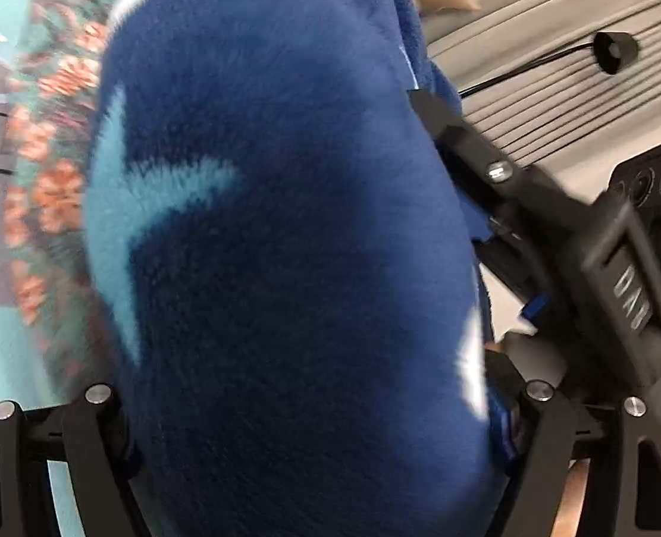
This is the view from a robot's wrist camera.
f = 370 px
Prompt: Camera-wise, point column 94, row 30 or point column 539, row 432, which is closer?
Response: point column 539, row 432

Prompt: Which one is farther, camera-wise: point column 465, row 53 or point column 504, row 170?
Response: point column 465, row 53

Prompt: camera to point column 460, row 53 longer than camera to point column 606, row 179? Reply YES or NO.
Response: YES

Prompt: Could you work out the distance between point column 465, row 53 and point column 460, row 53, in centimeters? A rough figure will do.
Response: 2 cm

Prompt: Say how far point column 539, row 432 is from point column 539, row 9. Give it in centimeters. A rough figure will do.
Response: 134 cm

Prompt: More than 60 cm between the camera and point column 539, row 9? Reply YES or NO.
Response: YES

